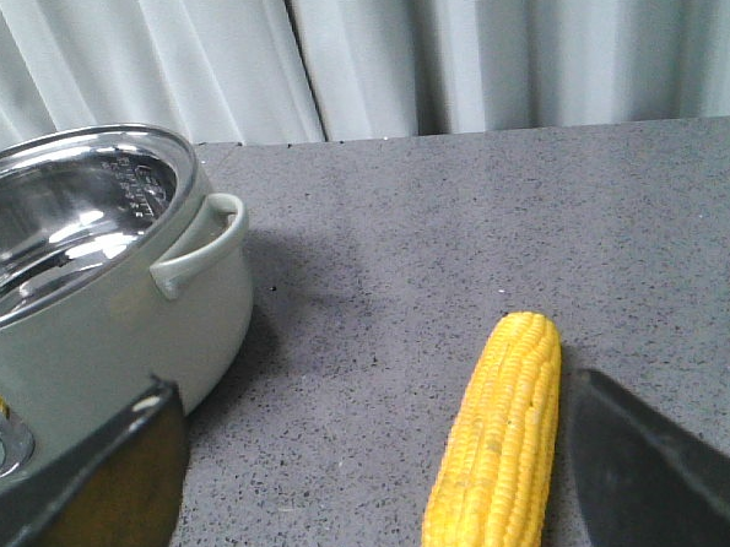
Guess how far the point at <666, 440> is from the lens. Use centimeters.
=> approx. 8.5 cm
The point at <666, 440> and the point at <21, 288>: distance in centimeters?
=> approx. 51.1 cm
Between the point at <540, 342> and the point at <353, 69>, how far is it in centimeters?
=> approx. 39.8 cm
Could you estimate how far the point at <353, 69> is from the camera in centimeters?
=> approx. 62.3 cm
